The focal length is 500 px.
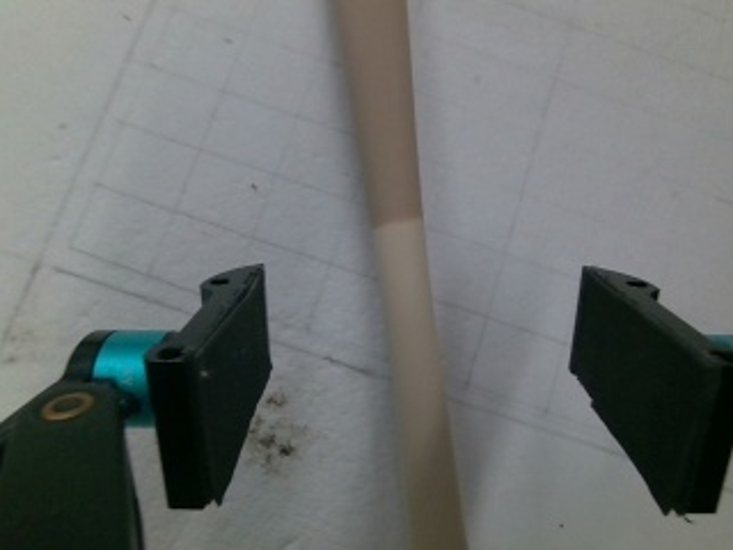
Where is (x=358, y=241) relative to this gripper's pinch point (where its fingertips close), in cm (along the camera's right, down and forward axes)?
(-1.4, -1.7, 3.2)

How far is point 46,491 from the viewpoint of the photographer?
0.050 meters

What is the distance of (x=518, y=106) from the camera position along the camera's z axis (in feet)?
0.503

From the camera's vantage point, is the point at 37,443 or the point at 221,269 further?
the point at 221,269

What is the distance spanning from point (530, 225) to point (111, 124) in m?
0.128

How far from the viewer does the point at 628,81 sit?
0.156 metres

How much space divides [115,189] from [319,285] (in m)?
0.066

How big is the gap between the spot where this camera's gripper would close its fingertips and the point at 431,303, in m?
0.031

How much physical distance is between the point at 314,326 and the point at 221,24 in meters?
0.098

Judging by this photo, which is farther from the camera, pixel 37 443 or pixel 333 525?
pixel 333 525

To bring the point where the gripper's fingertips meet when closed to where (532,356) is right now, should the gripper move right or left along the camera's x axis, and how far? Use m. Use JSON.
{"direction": "right", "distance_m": 0.037}

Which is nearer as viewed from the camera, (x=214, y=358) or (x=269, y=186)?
(x=214, y=358)

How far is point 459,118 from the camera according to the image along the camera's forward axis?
0.499ft

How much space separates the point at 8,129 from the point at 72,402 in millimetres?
120

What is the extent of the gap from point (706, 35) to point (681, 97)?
2.4 cm

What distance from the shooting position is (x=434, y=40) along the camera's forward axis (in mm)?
155

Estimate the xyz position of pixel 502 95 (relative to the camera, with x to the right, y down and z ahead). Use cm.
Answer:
(4.3, -5.6, 15.4)

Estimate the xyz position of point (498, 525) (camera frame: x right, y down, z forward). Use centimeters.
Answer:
(3.6, 6.9, 13.6)

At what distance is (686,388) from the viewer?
2.72 inches

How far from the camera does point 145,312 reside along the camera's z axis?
0.460 ft

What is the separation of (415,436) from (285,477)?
3.7cm

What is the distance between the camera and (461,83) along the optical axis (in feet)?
0.504

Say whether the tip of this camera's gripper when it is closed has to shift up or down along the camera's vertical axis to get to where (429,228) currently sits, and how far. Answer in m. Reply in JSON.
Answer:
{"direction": "up", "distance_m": 0.021}

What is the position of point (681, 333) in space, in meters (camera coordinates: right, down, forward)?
(0.047, 0.009, 0.074)

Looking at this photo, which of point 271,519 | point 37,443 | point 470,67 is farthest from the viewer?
point 470,67

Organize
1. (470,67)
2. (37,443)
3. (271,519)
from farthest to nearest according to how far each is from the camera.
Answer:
(470,67), (271,519), (37,443)

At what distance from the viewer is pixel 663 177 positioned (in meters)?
0.152
